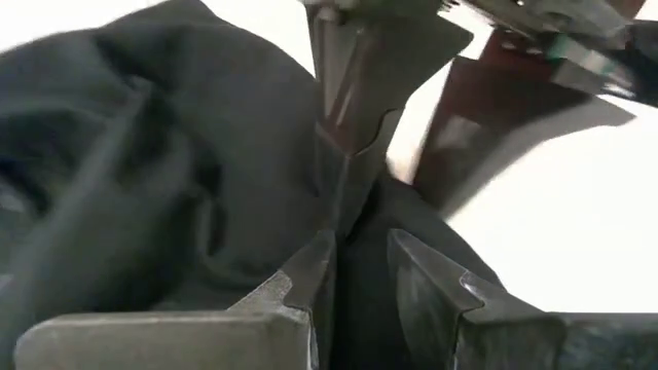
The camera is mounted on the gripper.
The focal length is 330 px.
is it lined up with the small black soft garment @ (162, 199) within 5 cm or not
No.
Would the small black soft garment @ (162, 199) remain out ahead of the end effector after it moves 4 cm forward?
No.
